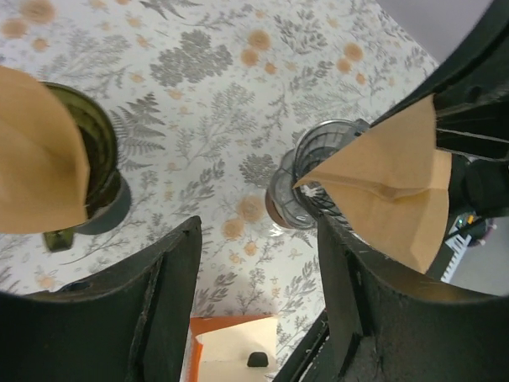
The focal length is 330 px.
How far in the gripper's pointing direction does the brown paper coffee filter @ 38,159 lie beyond the fingertips? Roughly is fine. Answer in a sentence.

Only counting the approach direction, the brown paper coffee filter @ 38,159 is forward of the fingertip plane by 100 mm.

What direction, left or right, puts the gripper in line with the brown paper coffee filter @ 38,159? Answer in a sentence.

With the gripper as reference, the brown paper coffee filter @ 38,159 sits to the left.

